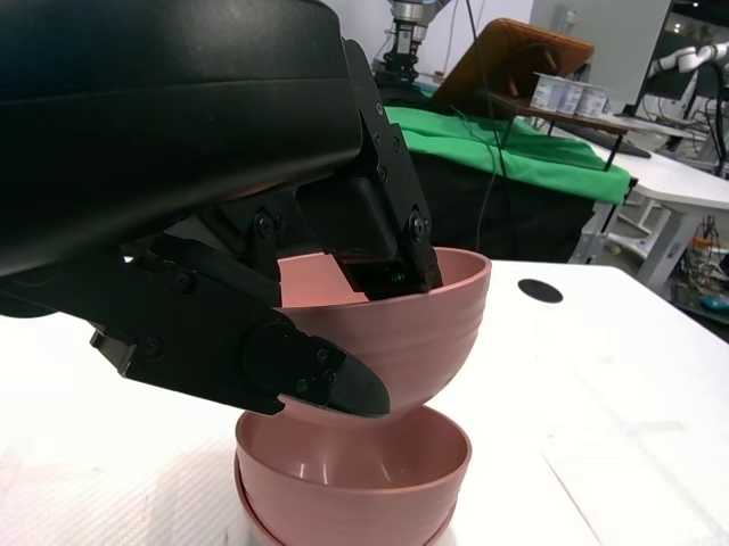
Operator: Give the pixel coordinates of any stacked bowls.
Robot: (x=354, y=471)
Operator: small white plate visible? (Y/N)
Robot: N
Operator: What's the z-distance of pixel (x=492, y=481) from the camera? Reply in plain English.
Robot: From where the picture was taken, pixel (x=492, y=481) is about 30.6 centimeters away.
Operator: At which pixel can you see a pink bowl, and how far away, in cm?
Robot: (x=399, y=330), 13.9 centimeters
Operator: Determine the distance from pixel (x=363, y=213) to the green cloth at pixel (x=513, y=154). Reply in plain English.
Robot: distance from pixel (x=363, y=213) to the green cloth at pixel (x=513, y=154) is roughly 82.1 centimeters
